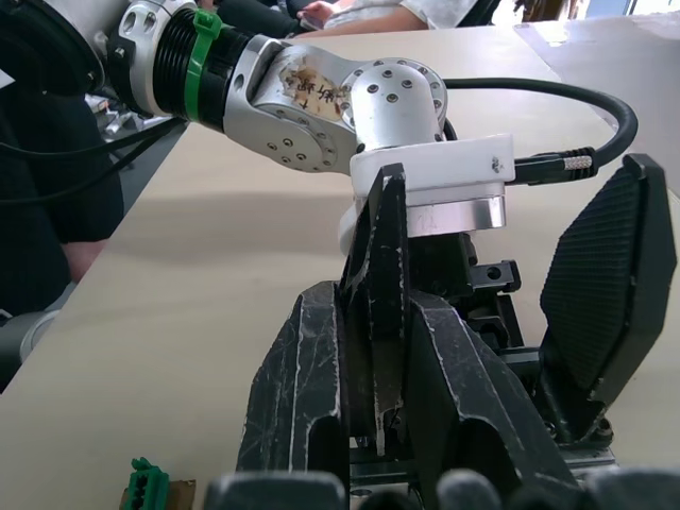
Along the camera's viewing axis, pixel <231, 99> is 20.7 centimetres out.
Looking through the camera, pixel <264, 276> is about 24.6 centimetres away.
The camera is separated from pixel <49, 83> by 21.0 centimetres.
